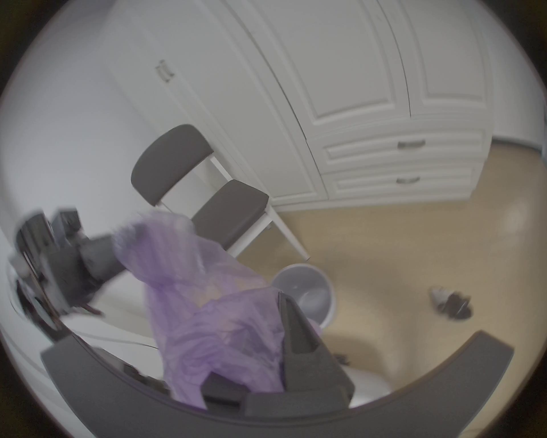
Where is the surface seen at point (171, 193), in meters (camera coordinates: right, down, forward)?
(-0.780, -0.197, 0.982)

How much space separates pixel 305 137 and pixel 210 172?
64.7 cm

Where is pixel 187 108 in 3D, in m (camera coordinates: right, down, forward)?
(-0.412, -0.528, 0.536)

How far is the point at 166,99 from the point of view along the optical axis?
0.501 m

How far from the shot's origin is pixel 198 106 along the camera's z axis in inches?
20.51

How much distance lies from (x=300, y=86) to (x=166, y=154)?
587mm

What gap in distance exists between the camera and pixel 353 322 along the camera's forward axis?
0.448 m

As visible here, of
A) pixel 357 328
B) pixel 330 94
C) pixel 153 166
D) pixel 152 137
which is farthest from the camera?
pixel 152 137

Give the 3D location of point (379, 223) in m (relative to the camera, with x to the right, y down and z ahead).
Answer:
(0.518, 0.018, 0.627)

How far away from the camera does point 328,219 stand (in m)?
0.803

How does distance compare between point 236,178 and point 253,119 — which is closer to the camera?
point 253,119

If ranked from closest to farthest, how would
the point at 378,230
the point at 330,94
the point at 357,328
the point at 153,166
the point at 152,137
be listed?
1. the point at 330,94
2. the point at 357,328
3. the point at 153,166
4. the point at 378,230
5. the point at 152,137

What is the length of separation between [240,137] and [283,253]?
2.092 ft

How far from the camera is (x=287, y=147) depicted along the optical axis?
0.600 m

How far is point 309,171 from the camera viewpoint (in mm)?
665

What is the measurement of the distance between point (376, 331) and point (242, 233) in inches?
23.15

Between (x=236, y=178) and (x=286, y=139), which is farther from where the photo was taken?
(x=236, y=178)

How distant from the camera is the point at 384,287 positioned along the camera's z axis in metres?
0.463

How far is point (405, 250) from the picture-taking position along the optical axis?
48.9 cm

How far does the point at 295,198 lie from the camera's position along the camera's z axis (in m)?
0.856

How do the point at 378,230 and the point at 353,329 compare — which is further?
the point at 378,230

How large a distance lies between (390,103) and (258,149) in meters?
0.557

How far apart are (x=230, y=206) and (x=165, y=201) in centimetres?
78.2
